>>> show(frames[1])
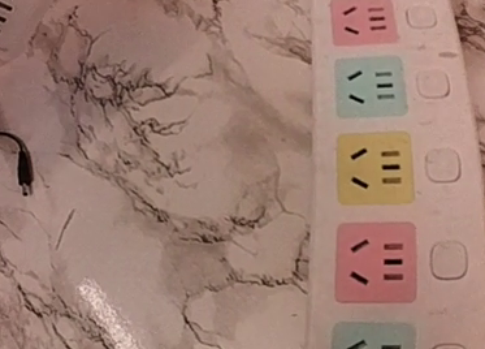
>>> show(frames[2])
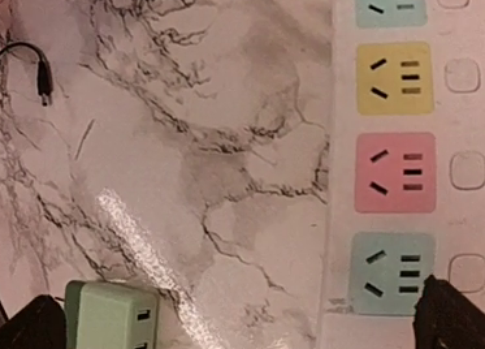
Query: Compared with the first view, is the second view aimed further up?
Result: no
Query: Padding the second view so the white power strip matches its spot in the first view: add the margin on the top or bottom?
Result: top
